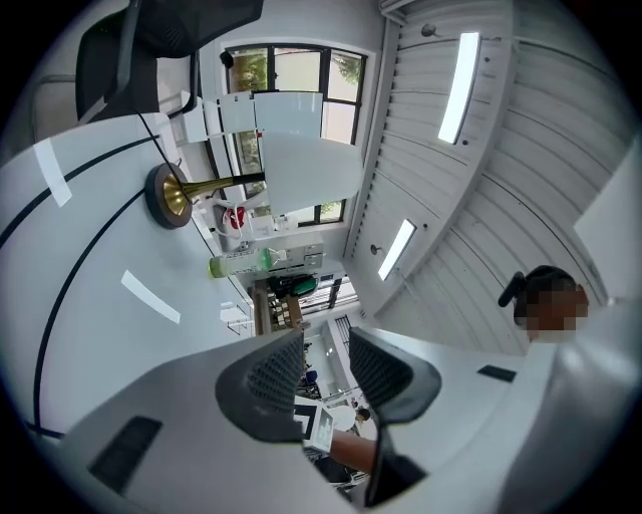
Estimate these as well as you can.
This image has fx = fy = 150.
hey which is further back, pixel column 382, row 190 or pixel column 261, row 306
pixel column 261, row 306

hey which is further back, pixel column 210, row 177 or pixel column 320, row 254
pixel column 320, row 254

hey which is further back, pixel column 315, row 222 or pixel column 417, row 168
pixel column 315, row 222

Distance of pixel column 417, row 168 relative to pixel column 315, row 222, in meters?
2.41

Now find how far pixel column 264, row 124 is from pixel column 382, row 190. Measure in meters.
2.14

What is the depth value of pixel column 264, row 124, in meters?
1.46

